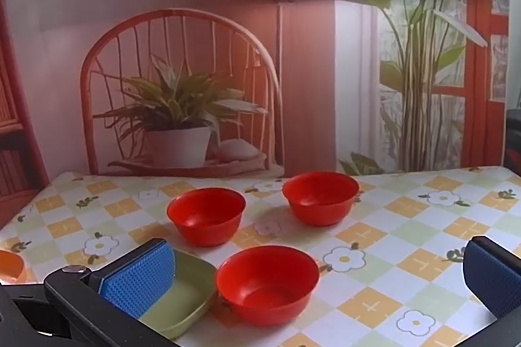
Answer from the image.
**To place the smaller red bowl @ <201, 226> at the larger red bowl @ <267, 283>, would a person move it down or up in the picture?**
Down.

**Is the larger red bowl @ <267, 283> too wide for fingers limited to a 7 cm opening? Write 1 for yes and 0 for no.**
1

**If the orange dish @ <5, 264> stays put, which way does the larger red bowl @ <267, 283> go to reach it, right or left?**
Left.

**In terms of the image's left and right, which way does the orange dish @ <5, 264> go to reach the smaller red bowl @ <201, 226>?**
Right.

